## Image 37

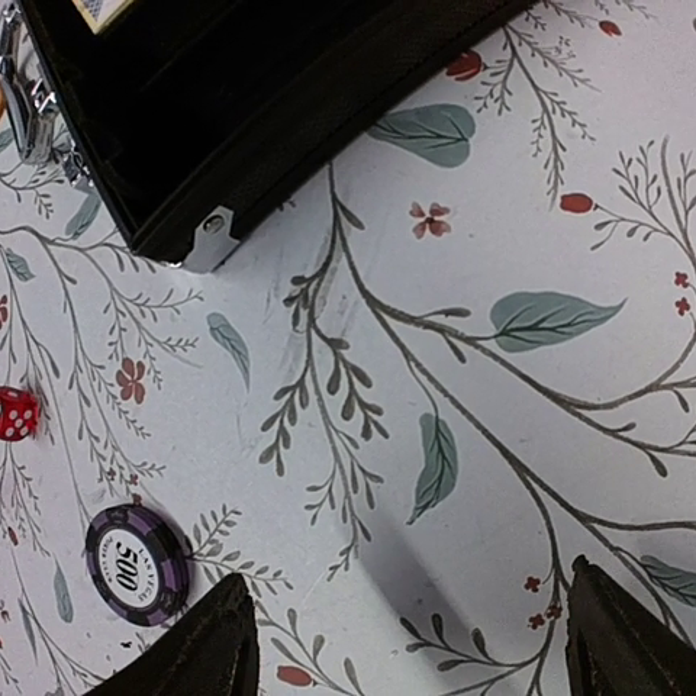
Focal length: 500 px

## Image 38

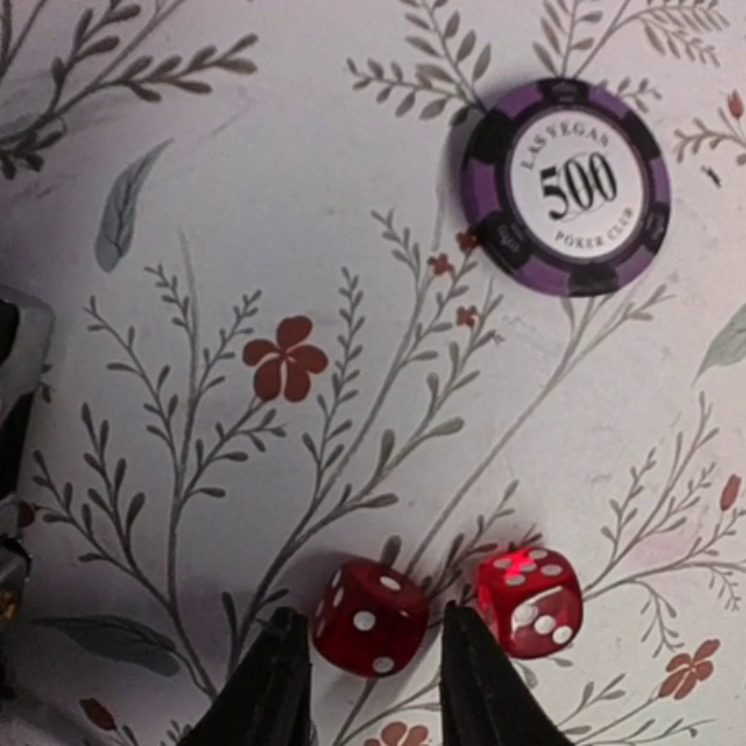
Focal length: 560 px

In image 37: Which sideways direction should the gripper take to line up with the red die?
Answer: left
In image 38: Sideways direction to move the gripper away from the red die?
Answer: left
